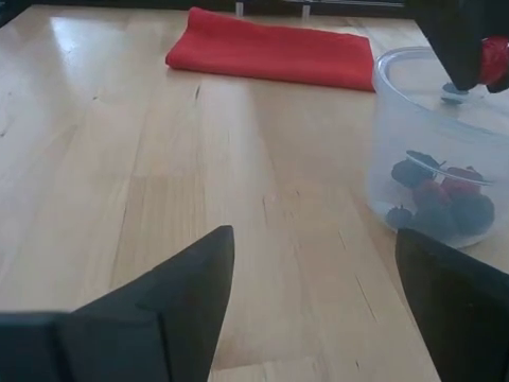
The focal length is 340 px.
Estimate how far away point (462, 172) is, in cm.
16.6
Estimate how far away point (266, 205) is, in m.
0.224
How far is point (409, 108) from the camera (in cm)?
16.2
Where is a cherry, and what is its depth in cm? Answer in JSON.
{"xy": [497, 47], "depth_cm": 16.9}
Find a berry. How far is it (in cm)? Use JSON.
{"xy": [472, 208], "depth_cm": 18.3}
